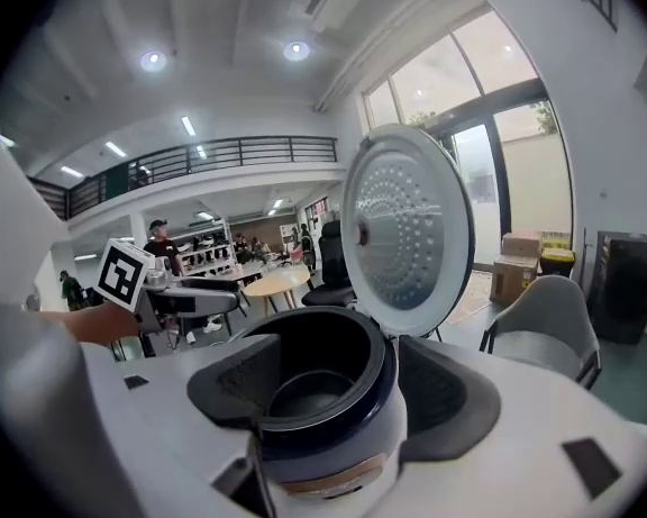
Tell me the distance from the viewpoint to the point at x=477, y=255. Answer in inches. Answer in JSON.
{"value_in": 96.1}

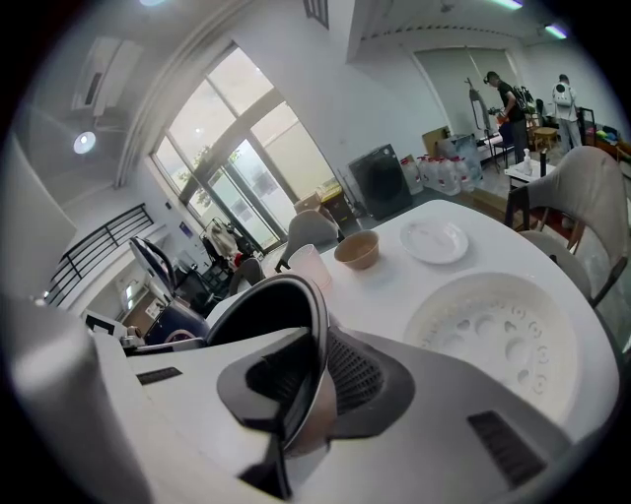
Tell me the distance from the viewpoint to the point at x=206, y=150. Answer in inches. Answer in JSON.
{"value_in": 104.8}

